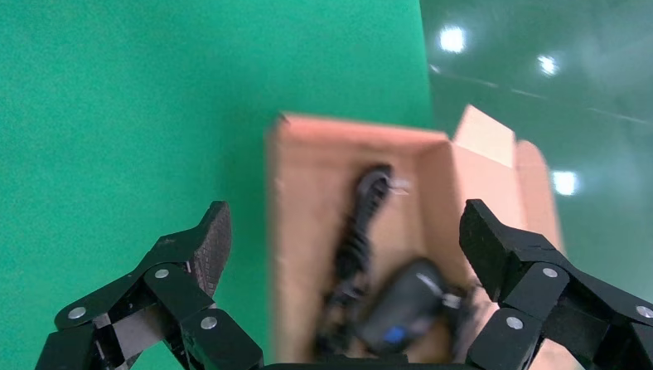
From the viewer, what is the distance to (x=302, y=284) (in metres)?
0.314

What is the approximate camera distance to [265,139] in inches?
13.23

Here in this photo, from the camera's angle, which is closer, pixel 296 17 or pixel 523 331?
pixel 523 331

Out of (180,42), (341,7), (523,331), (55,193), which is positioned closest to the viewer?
(523,331)

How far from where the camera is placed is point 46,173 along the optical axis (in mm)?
255

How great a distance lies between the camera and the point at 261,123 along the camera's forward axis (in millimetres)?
338

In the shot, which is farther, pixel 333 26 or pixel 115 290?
pixel 333 26

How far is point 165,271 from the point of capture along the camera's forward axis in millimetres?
98

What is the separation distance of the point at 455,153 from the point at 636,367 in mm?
312

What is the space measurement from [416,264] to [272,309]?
0.149 metres

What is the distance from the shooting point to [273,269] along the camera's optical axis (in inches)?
12.11

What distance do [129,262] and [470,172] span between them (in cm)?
36.6

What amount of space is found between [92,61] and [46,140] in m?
0.073

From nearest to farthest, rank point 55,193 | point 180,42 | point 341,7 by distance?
point 55,193 < point 180,42 < point 341,7

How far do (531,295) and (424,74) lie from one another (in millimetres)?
405

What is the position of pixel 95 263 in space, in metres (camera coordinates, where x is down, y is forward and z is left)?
(0.056, 0.254, 0.165)

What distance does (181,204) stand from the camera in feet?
0.949

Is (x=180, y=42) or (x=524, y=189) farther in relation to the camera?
(x=524, y=189)

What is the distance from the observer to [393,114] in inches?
16.23

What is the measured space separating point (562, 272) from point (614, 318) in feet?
0.050

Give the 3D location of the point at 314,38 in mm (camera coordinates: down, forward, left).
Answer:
(-156, 389, 13)

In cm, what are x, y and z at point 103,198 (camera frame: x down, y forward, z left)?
(1.0, 26.6, 16.6)

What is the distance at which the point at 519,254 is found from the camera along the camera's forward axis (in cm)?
10.9
